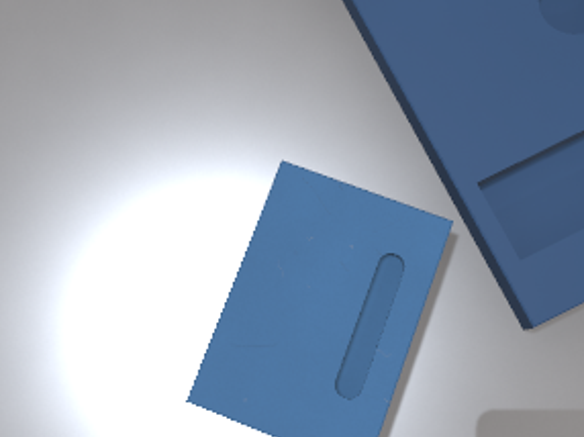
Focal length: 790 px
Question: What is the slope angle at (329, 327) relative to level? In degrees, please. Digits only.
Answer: 0

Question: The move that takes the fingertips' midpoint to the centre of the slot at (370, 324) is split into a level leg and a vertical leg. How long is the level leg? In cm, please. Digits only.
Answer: 4.4

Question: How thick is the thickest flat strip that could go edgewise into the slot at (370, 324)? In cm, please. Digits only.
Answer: 0.7

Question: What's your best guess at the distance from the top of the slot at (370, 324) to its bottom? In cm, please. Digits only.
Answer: 0.4

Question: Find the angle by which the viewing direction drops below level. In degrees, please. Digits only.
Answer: 78

